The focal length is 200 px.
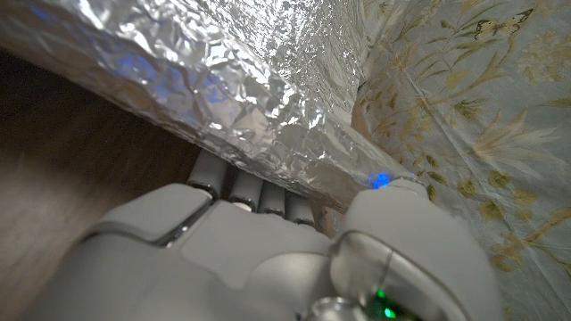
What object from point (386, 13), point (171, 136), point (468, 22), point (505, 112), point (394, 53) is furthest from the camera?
point (386, 13)

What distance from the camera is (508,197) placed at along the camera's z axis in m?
0.33

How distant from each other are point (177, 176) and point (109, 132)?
0.04m

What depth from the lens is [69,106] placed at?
0.11 meters

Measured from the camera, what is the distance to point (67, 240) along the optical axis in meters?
0.09

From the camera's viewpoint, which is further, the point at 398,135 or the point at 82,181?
the point at 398,135

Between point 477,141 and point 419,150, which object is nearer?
point 477,141

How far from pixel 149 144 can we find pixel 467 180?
1.640 feet

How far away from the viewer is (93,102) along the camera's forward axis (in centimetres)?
12.1

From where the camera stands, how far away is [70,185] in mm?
100

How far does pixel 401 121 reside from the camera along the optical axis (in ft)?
1.77

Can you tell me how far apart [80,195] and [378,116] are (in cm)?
66.6

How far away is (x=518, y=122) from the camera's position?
0.35 m

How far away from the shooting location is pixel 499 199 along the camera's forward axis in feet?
1.10

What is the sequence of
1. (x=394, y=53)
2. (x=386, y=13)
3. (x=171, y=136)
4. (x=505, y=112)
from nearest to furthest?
1. (x=171, y=136)
2. (x=505, y=112)
3. (x=394, y=53)
4. (x=386, y=13)

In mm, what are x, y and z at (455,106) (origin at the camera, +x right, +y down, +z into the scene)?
(366, -124, 436)

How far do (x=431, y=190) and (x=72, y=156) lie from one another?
0.53 m

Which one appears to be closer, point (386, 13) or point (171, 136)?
point (171, 136)

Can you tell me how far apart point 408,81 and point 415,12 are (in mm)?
257

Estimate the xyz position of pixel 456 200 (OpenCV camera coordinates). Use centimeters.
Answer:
(32.3, 5.8, 38.2)

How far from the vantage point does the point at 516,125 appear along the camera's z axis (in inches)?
13.69

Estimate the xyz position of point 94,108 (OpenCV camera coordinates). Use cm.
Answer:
(-11.9, -3.3, 12.1)

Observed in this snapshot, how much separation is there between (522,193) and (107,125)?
0.53 m
